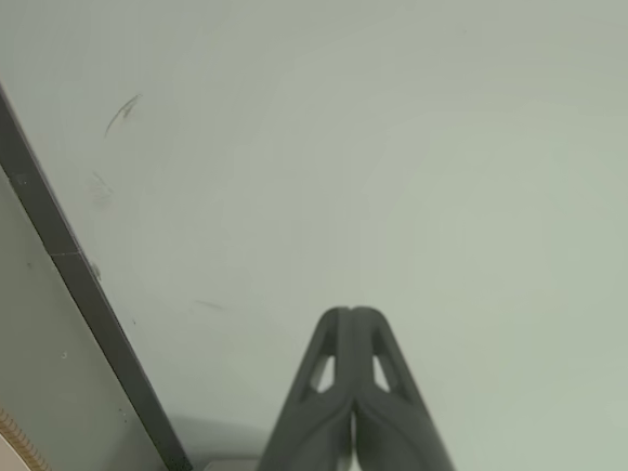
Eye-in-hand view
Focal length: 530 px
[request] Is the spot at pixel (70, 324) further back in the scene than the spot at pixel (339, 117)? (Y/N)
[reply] Y.
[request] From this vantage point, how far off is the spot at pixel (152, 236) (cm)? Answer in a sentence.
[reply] The depth of the spot at pixel (152, 236) is 64.4 centimeters.
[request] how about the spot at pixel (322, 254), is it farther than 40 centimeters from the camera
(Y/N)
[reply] Y.
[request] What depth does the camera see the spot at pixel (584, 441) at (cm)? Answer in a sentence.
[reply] The spot at pixel (584, 441) is at a depth of 68.6 centimeters.
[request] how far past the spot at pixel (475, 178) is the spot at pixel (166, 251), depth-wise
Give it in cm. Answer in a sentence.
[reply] Seen from the camera, the spot at pixel (166, 251) lies further off than the spot at pixel (475, 178) by about 11.9 centimeters.
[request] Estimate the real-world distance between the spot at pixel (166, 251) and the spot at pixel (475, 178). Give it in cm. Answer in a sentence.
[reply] The spot at pixel (166, 251) and the spot at pixel (475, 178) sit about 37.2 centimeters from each other.
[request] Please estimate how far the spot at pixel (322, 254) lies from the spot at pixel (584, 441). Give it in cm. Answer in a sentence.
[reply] The actual distance between the spot at pixel (322, 254) and the spot at pixel (584, 441) is close to 45.1 centimeters.
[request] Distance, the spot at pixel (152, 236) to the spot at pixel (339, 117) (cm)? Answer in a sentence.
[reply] The spot at pixel (339, 117) lies at a distance from the spot at pixel (152, 236) of about 27.3 centimeters.
